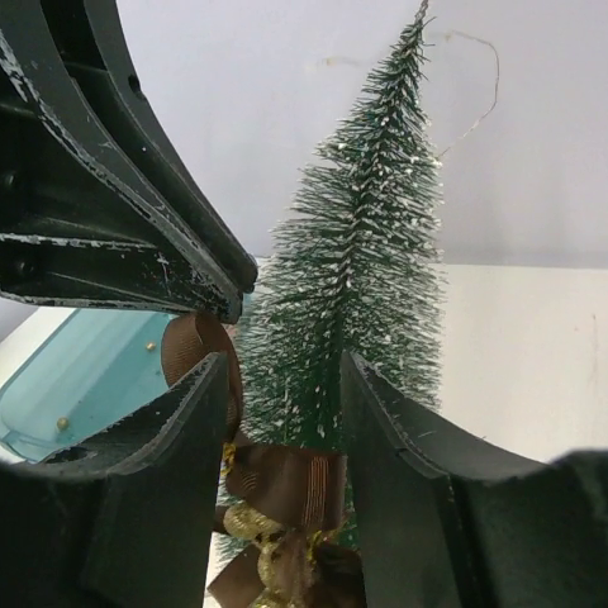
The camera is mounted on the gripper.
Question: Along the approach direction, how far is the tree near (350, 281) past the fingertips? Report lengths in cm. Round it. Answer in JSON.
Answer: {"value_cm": 4}

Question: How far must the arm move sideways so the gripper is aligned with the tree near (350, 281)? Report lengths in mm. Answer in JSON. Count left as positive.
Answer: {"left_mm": -25}

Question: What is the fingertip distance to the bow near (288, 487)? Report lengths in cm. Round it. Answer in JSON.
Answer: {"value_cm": 4}

